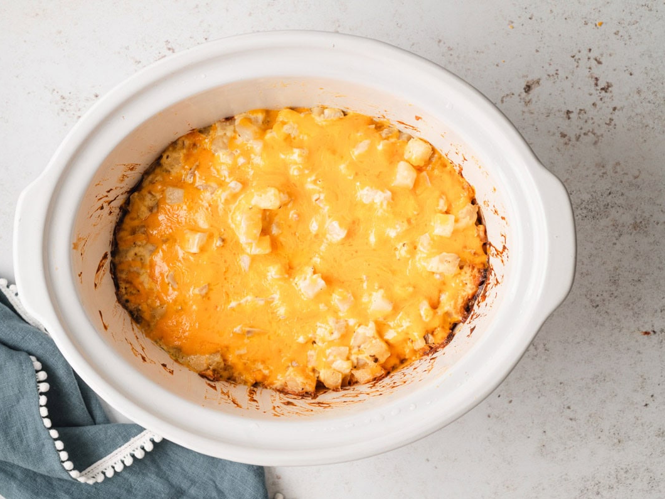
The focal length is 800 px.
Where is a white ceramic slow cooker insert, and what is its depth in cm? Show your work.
Location: (289, 80)
Endpoints: (14, 246), (571, 242)
Size in pixels = √((571 − 14)² + (246 − 242)²) = 557 px
Physical size ≈ 33.7 cm
Depth = focal length × physical size ÷ size in pixels = 800 × 33.7 ÷ 557 = 48.4 cm
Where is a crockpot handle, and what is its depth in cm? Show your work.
Location: (32, 247)
Endpoints: (32, 316), (46, 169)
Size in pixels = √((46 − 32)² + (316 − 169)²) = 148 px
Physical size ≈ 8.8 cm
Depth = focal length × physical size ÷ size in pixels = 800 × 8.8 ÷ 148 = 47.6 cm
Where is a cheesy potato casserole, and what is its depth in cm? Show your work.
Location: (299, 248)
Endpoints: (112, 255), (483, 242)
Size in pixels = √((483 − 112)² + (255 − 242)²) = 371 px
Physical size ≈ 24.5 cm
Depth = focal length × physical size ÷ size in pixels = 800 × 24.5 ÷ 371 = 52.8 cm
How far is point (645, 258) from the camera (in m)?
0.601
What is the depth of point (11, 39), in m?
0.614
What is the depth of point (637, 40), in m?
0.591
